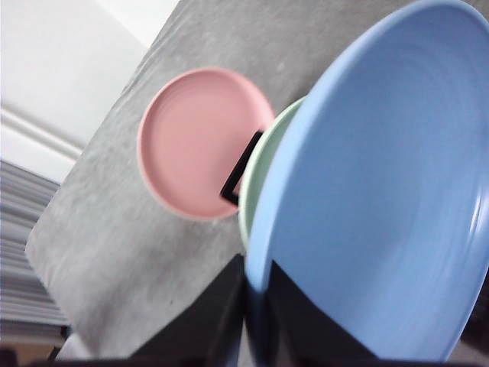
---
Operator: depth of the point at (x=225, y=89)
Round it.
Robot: approx. 0.46 m
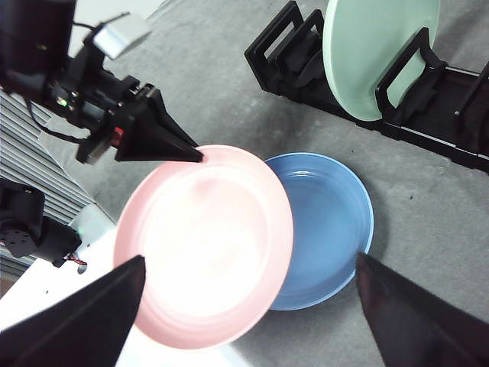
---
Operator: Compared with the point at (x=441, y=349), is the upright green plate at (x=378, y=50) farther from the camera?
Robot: yes
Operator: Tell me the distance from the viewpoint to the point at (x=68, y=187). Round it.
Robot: approx. 1.68 m
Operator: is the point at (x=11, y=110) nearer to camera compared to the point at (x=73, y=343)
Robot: no
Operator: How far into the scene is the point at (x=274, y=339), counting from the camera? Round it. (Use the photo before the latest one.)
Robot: approx. 0.09 m
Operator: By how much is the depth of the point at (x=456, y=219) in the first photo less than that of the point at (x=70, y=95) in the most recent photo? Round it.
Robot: 0.11 m
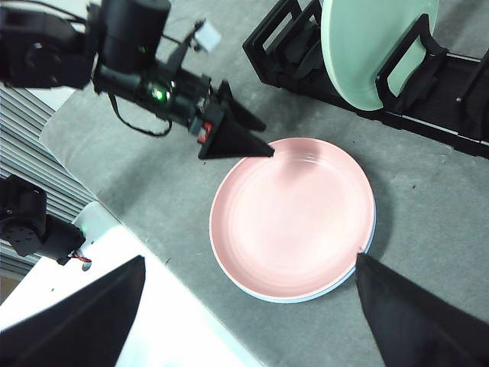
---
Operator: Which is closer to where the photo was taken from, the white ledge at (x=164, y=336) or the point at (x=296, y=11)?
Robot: the white ledge at (x=164, y=336)
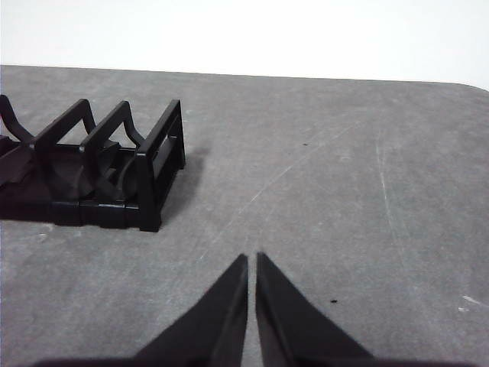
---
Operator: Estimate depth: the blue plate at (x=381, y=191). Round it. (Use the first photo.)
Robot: approx. 0.16 m
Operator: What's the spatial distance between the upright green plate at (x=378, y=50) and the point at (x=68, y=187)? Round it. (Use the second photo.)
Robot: approx. 1.65 m
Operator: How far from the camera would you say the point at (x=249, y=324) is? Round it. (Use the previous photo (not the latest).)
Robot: approx. 0.40 m
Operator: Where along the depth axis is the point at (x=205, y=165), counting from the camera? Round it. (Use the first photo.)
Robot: approx. 0.48 m
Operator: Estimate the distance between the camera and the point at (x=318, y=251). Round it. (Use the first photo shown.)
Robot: approx. 0.14 m
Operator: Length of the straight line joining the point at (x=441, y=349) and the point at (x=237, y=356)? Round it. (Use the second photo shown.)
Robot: approx. 0.35 m
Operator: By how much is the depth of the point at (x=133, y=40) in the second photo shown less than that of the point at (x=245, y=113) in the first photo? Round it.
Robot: 0.18 m
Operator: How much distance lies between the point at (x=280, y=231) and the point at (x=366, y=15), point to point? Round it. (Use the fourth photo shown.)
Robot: approx. 0.51 m
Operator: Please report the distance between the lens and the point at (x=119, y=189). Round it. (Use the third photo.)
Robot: approx. 0.60 m
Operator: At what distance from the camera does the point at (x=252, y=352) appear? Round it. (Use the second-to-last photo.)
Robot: approx. 0.38 m
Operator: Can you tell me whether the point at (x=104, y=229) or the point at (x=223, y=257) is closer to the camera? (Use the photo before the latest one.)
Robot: the point at (x=223, y=257)
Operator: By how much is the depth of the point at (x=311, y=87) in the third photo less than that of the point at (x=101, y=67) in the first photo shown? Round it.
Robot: 0.97 m
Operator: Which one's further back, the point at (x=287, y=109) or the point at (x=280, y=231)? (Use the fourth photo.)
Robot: the point at (x=287, y=109)
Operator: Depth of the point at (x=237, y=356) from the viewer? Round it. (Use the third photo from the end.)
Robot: approx. 0.38 m
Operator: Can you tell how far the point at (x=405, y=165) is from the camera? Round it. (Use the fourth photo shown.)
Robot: approx. 0.42 m
